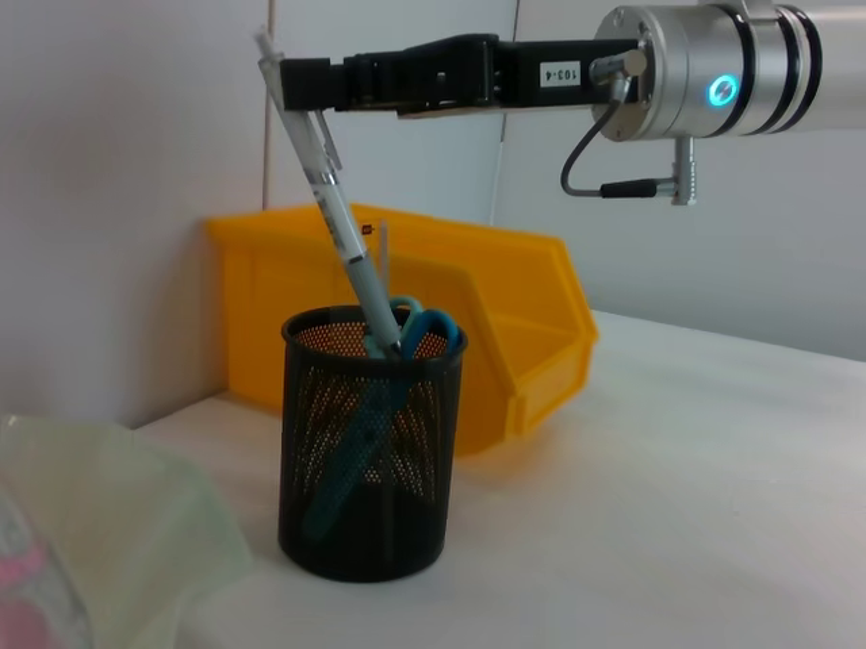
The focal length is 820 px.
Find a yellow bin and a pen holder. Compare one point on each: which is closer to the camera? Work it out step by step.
Yellow bin: at (506, 284), depth ≈ 56.1 cm
Pen holder: at (368, 422), depth ≈ 34.0 cm
Compare the depths: 34.0 < 56.1
Closer: pen holder
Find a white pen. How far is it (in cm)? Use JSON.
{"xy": [320, 172], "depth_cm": 33.2}
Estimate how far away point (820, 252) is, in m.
0.798
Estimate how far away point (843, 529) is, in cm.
44.4
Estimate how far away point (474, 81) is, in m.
0.311
